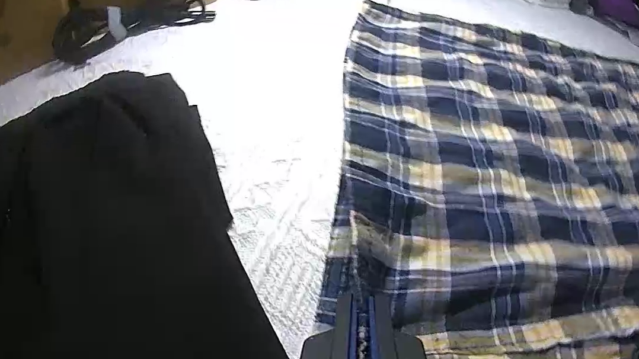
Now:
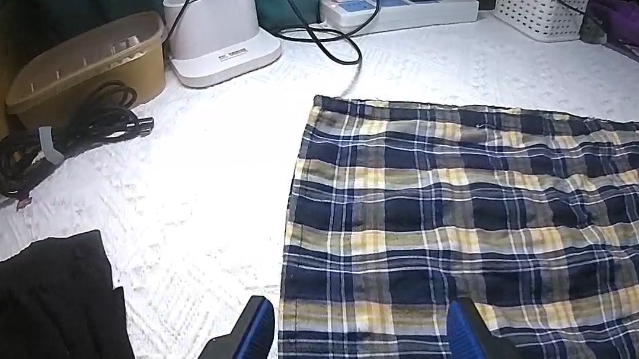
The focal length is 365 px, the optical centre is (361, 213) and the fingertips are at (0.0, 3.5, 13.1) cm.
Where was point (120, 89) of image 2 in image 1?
out of view
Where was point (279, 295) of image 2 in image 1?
[345, 139]
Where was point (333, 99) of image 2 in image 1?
[377, 4]
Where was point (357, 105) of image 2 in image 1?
[396, 10]
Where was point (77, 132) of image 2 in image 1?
[140, 18]
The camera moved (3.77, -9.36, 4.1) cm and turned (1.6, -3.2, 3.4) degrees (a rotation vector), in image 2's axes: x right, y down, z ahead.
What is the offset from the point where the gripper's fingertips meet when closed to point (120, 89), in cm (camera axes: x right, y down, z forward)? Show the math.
Same point in image 1: out of view, so can't triangulate
Depth by eye ≈ 24.1 cm
Right of the camera ≈ -19.9 cm
Down from the camera ≈ -10.2 cm
Offset = (right, down, depth) - fingertips = (-19.9, -10.2, 24.1) - (0.0, 3.5, 13.1) = (-19.9, -13.7, 11.0) cm
Between the fingers? no
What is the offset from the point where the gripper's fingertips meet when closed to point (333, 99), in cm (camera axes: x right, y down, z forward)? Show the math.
Same point in image 1: (377, 4)
Lens distortion: too large to triangulate
Depth by eye ≈ 23.6 cm
Right of the camera ≈ -1.9 cm
Down from the camera ≈ -7.6 cm
Offset = (right, down, depth) - fingertips = (-1.9, -7.6, 23.6) - (0.0, 3.5, 13.1) = (-1.9, -11.1, 10.5) cm
Between the fingers? no
